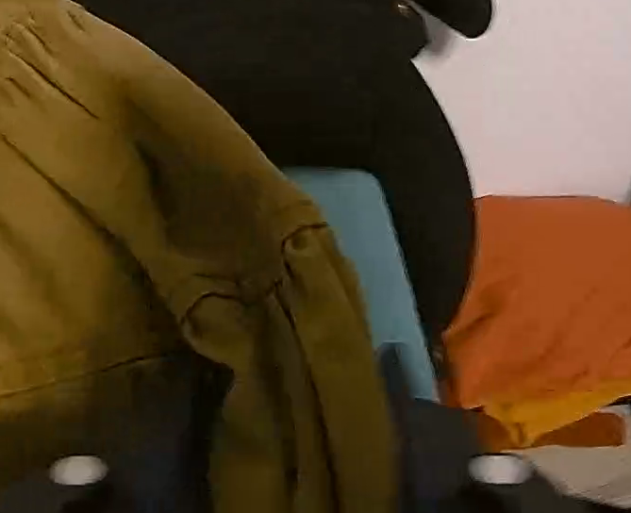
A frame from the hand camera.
the camera and pixel (596,233) less than 100 cm apart?
Options: Yes | No
Yes
How far does pixel (547,272) lie from the point of view of this shot?
Options: 98.2 cm | 56.8 cm | 170.0 cm
56.8 cm
Give the depth of pixel (520,275) relative to the camera.
Options: 56.9 cm | 86.2 cm
56.9 cm
Estimate the camera's range to pixel (235,451).
Options: 4.9 cm | 9.5 cm | 18.4 cm
9.5 cm
Which is nearest the camera out of pixel (544,220) and pixel (603,104)?
Options: pixel (603,104) | pixel (544,220)
pixel (603,104)
Compute the depth of pixel (578,330) in camera coordinates.
Options: 16.4 cm | 54.9 cm | 30.0 cm
54.9 cm
